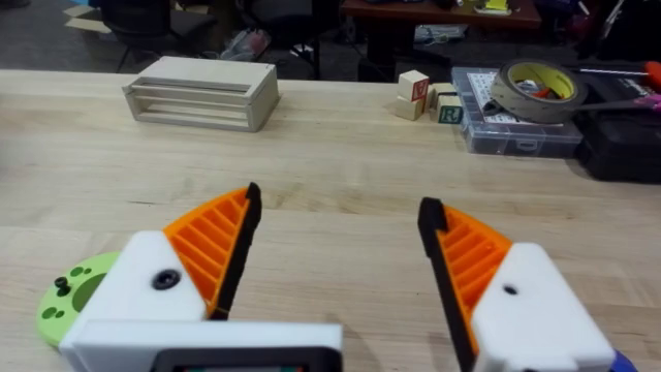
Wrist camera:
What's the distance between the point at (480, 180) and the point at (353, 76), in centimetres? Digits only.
238.7
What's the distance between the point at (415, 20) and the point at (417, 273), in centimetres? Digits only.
117.2
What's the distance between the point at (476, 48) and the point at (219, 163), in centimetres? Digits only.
305.1
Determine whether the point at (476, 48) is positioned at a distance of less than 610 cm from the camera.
yes
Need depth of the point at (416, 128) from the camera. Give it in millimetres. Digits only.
528
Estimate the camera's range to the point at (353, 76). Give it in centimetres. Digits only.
271.0
